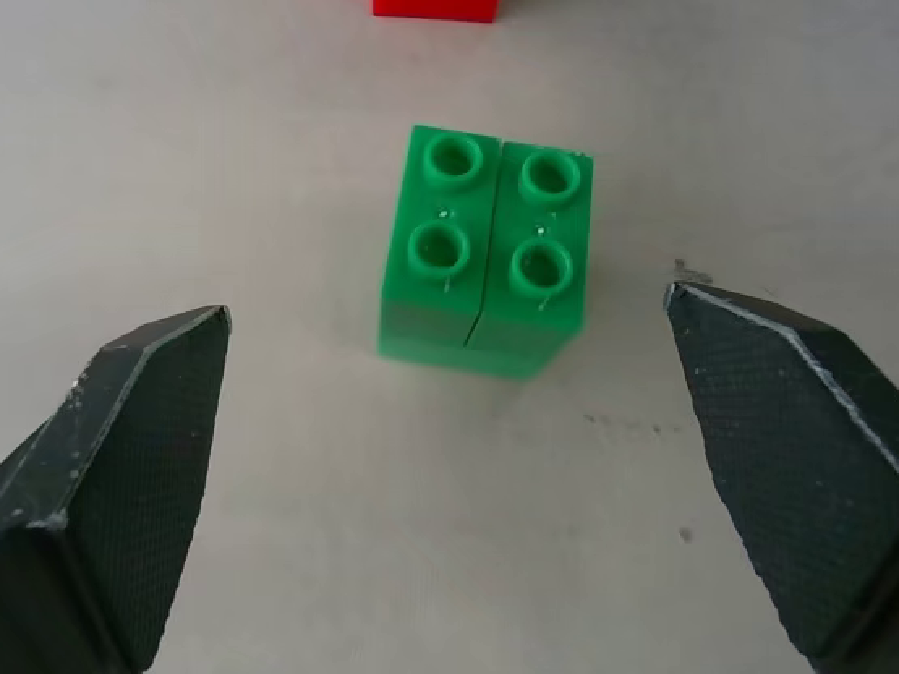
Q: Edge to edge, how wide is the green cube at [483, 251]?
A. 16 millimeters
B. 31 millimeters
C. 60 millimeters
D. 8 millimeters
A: B.
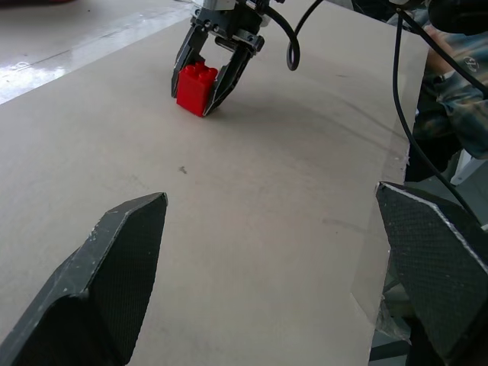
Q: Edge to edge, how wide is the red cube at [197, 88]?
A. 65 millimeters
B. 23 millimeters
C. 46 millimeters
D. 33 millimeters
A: D.
